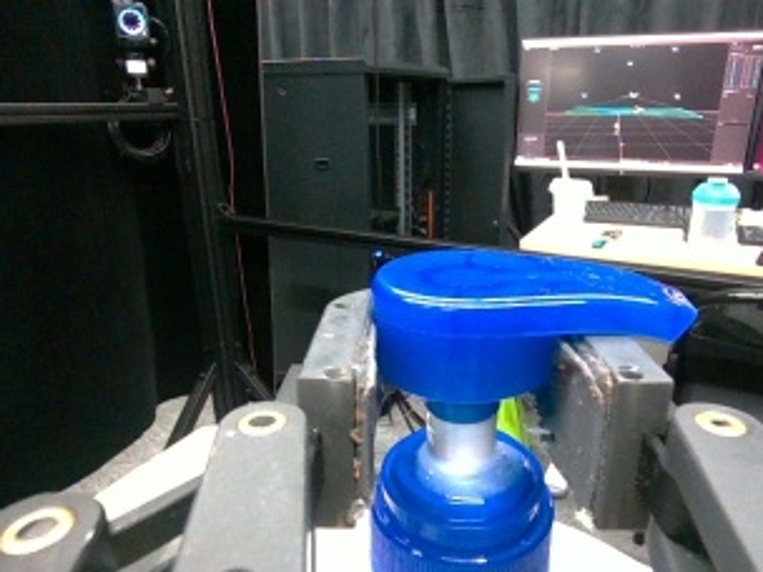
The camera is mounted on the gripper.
If someone wrongly assumed the bottle located at (714, 194) and the blue pump were equally far from the camera, would they overestimate or underestimate how big the bottle located at (714, 194) is compared with the blue pump? underestimate
To make 'the bottle located at (714, 194) is ___ the camera than the blue pump' false, which would you put in the blank, closer to or farther from? closer to
Rotating the picture 90 degrees counterclockwise, which would sit farther left, the bottle located at (714, 194) or the blue pump? the bottle
Dragging the mouse pointer from the blue pump to the bottle located at (714, 194) in this image, which way would it move, left or right? right
If every pixel's x is replaced by the image width minus x, which side of the bottle located at (714, 194) does the blue pump land on, right or left? right
